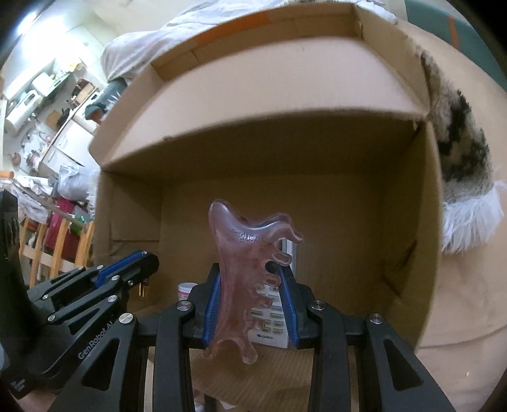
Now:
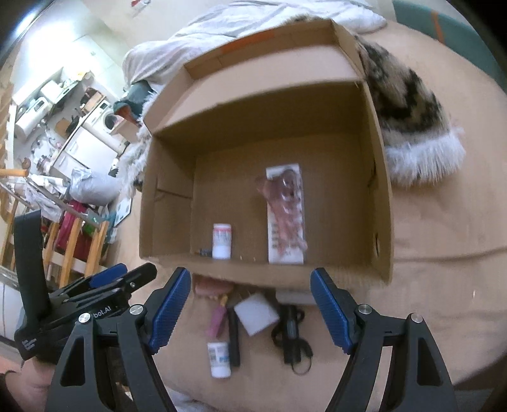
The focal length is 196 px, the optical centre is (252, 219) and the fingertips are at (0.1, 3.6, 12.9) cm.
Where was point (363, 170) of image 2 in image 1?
[381, 238]
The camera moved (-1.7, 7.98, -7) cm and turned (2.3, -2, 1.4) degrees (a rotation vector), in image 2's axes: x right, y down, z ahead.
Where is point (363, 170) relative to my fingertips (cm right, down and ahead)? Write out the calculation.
Same point in image 1: (381, 238)
Lens distortion: too large to triangulate
Depth: about 21.5 cm
Right of the camera: about 14.2 cm
Down from the camera: about -6.3 cm
From the fingertips = (right, down, depth) - fingertips = (14.2, -6.3, 21.5) - (0.1, 3.6, 12.9) = (14.1, -9.9, 8.6) cm
Between the fingers? no
